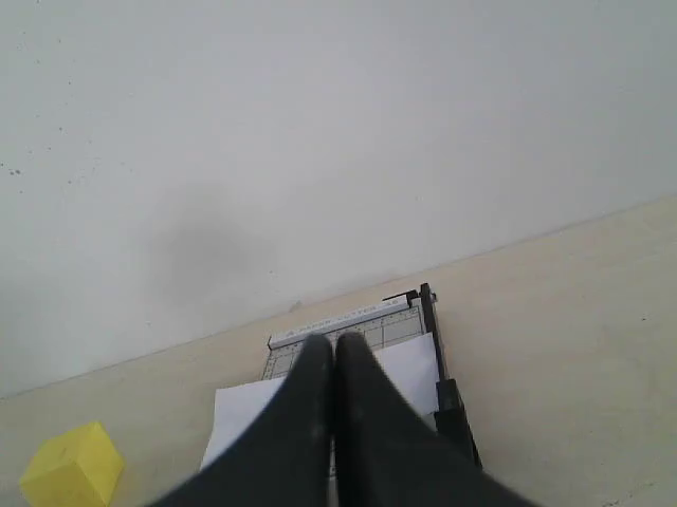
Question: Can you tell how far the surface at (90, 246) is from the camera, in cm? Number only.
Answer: 72.8

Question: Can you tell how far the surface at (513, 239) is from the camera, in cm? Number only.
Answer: 66.9

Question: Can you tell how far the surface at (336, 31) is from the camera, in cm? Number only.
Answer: 58.9

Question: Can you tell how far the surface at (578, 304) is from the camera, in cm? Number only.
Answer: 50.8

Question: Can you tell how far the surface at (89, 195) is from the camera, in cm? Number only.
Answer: 69.8

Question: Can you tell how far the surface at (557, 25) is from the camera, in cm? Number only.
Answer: 56.8

